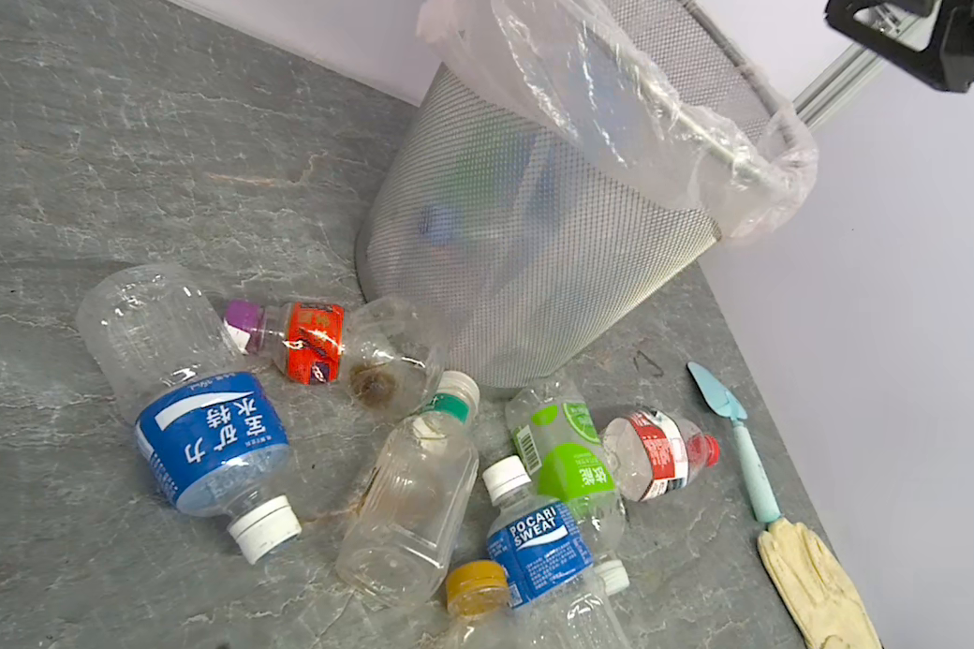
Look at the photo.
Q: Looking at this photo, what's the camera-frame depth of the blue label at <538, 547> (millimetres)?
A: 430mm
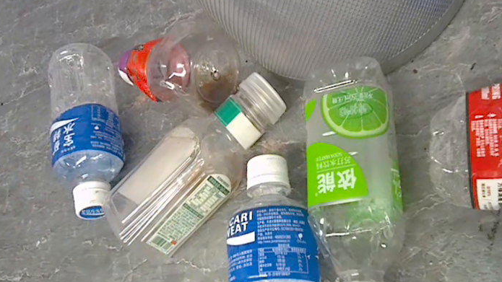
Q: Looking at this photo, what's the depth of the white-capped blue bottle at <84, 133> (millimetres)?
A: 435mm
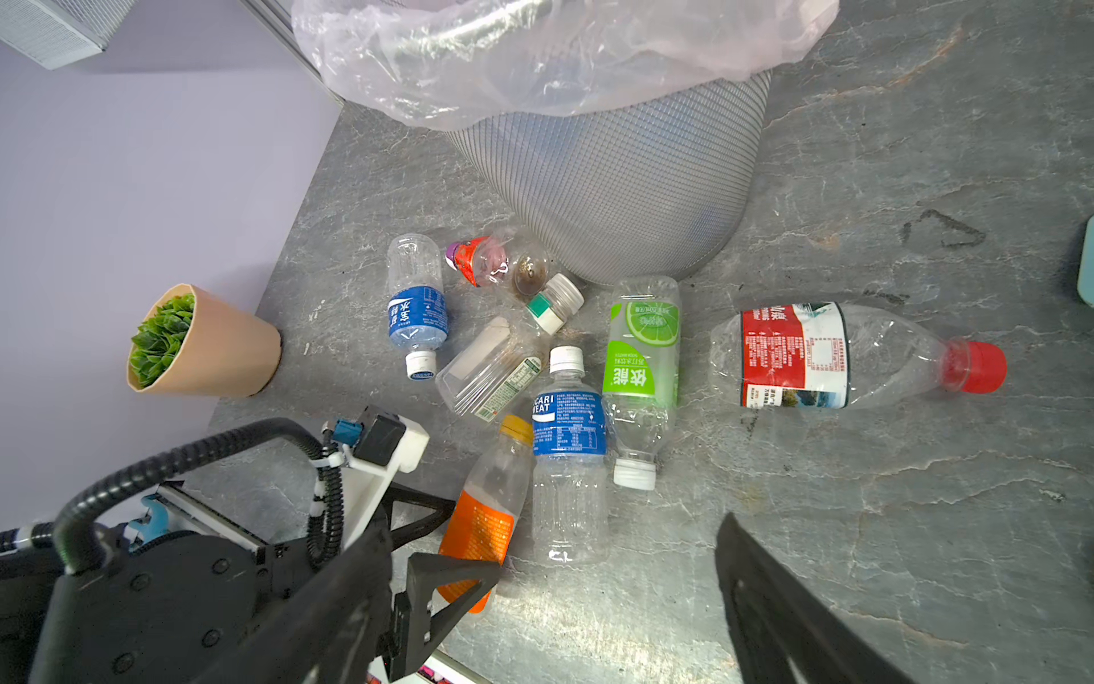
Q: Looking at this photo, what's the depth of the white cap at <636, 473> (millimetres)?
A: 295mm
